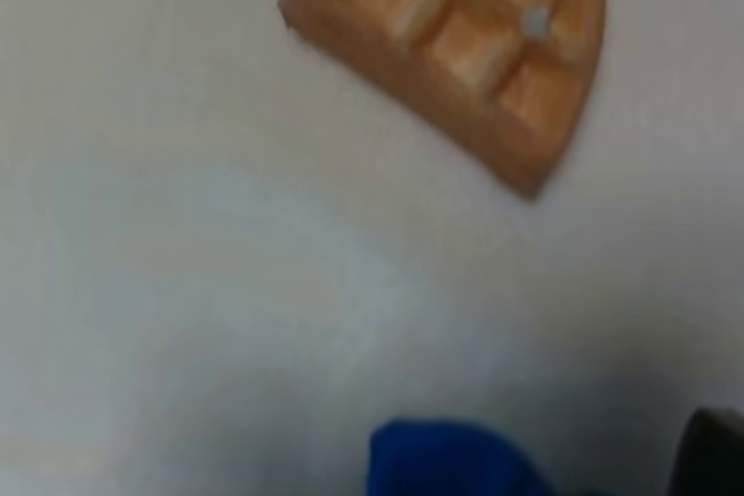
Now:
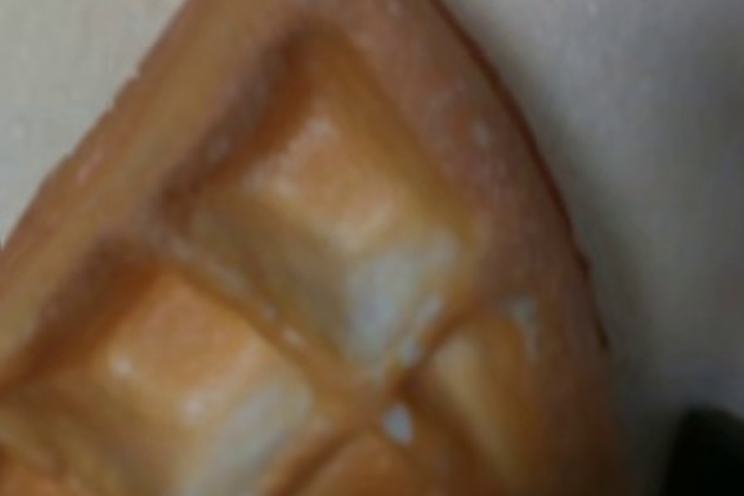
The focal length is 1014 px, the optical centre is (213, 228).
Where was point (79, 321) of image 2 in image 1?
out of view
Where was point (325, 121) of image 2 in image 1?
out of view
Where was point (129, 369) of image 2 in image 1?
out of view
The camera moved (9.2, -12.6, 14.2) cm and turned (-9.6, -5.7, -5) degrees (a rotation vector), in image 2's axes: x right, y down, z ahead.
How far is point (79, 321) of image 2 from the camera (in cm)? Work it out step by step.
Same point in image 1: out of view, so can't triangulate
Depth by eye ≈ 8.8 cm
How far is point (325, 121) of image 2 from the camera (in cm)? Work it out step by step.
Same point in image 1: out of view, so can't triangulate
Depth by eye ≈ 8.3 cm
